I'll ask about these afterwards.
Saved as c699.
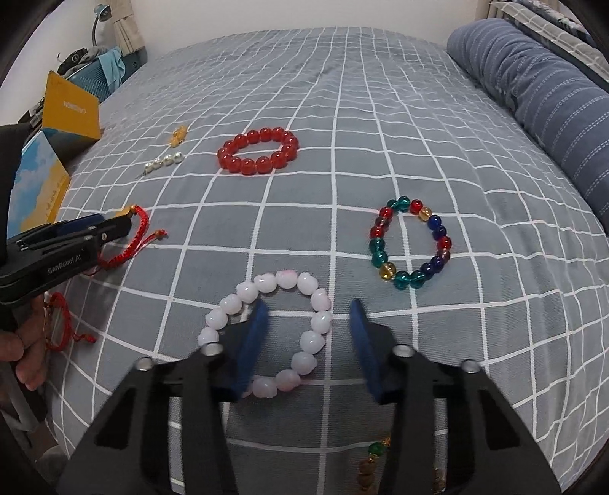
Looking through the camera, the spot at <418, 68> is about 0.476m away.
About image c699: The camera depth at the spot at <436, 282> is 0.128m.
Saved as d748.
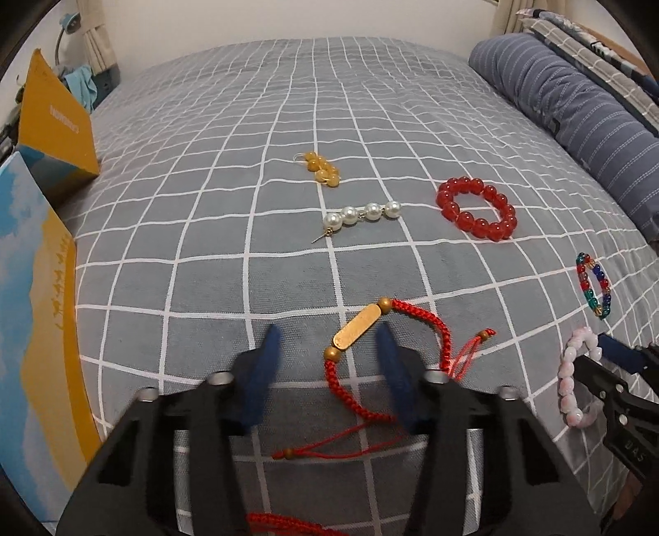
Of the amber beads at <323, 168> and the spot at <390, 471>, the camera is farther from the amber beads at <323, 168>.
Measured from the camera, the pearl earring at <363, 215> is 0.163m away.
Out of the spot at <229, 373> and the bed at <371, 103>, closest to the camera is the spot at <229, 373>.
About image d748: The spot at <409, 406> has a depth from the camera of 0.070m.
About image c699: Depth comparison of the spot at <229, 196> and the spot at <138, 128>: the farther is the spot at <138, 128>.
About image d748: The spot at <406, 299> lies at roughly 0.129m from the camera.
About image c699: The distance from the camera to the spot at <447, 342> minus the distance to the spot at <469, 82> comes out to -0.353m.
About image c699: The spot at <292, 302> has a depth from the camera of 0.127m.
